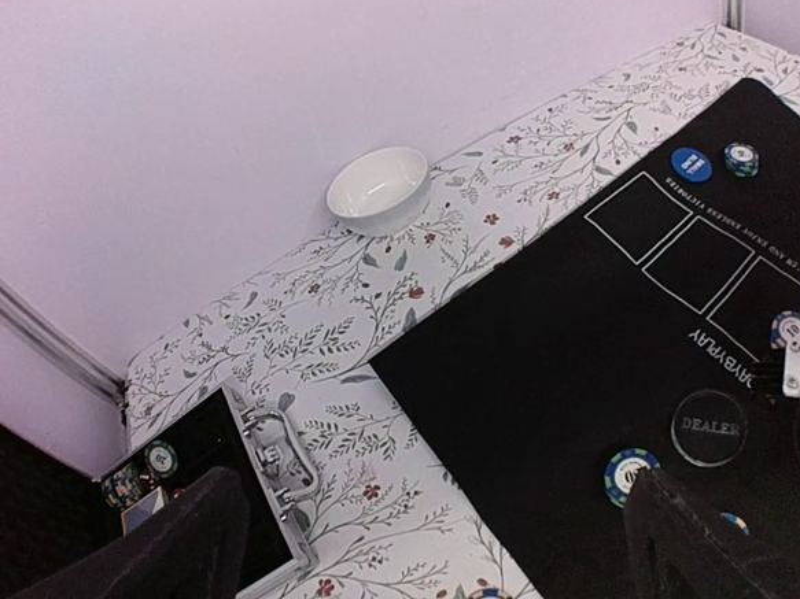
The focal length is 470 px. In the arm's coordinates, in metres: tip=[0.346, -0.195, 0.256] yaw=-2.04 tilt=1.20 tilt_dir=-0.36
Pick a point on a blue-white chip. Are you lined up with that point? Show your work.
Blue-white chip: pixel (623, 469)
Where the gripper would land if it went straight down: (533, 571)
Error right in the image ≈ 0.070 m
Error up in the image ≈ 0.061 m
Image right, in the arm's axes = (cos(yaw), sin(yaw)) = (cos(-2.04), sin(-2.04)) = (-0.452, -0.892)
Image up, in the arm's axes = (-sin(yaw), cos(yaw)) = (0.892, -0.452)
Move = error right × image right + error up × image up = 0.070 × (-0.452, -0.892) + 0.061 × (0.892, -0.452) = (0.023, -0.090) m
New position = tip + move = (0.346, -0.195) + (0.023, -0.090) = (0.369, -0.285) m
Distance to move = √(0.023² + (-0.090)²) = 0.093 m
Lined up (within 0.02 m)? 0.093 ≥ 0.02, so no
